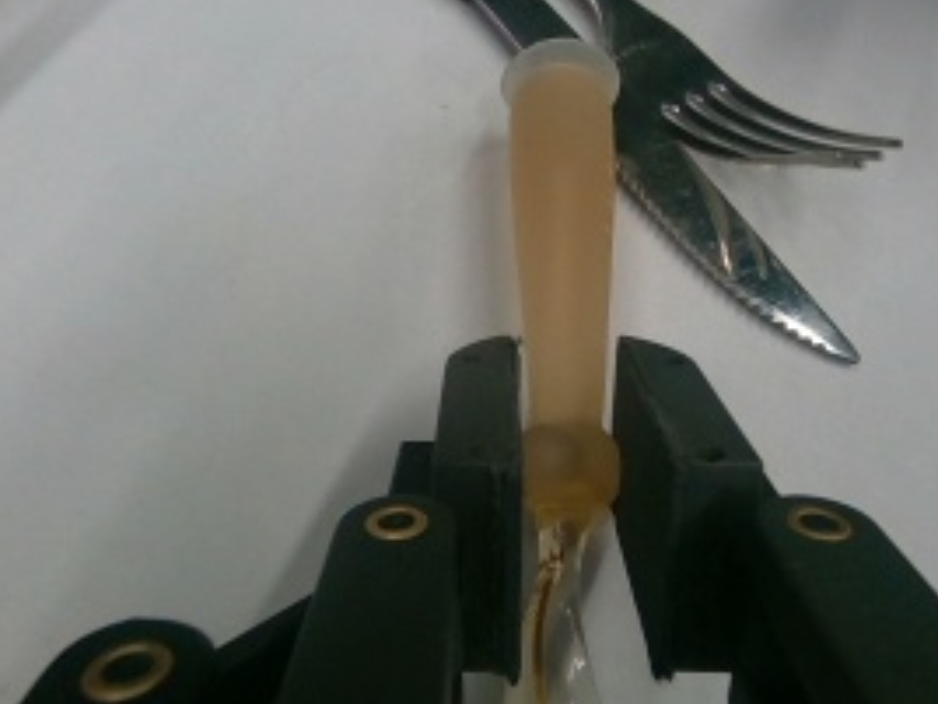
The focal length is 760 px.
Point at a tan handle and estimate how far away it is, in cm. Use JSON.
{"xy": [561, 82], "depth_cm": 11.3}
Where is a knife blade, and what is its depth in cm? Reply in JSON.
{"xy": [663, 180], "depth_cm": 14.3}
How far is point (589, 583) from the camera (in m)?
0.09
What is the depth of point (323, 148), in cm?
14.2
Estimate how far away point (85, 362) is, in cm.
11.9
